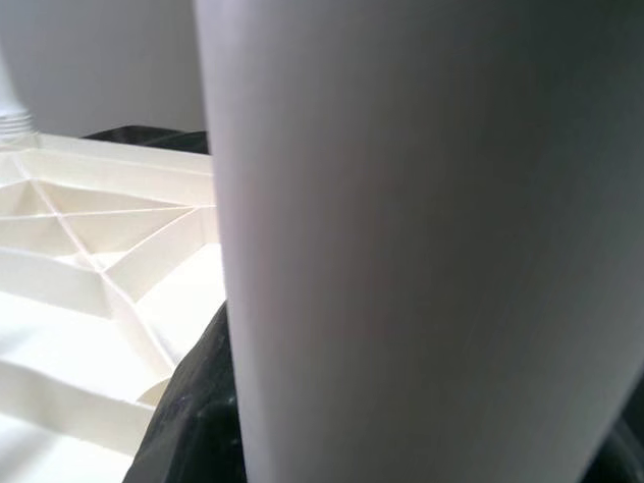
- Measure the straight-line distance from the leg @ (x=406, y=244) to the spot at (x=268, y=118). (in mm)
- 21 mm
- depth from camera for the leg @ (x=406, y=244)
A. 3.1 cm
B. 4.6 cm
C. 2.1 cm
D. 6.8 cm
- B.
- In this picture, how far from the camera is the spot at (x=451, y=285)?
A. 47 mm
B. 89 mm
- A.
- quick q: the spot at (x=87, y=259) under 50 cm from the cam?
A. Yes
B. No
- A.
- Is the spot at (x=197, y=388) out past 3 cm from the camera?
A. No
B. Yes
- B.
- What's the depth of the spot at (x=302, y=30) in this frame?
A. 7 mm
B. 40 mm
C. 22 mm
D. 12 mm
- B.
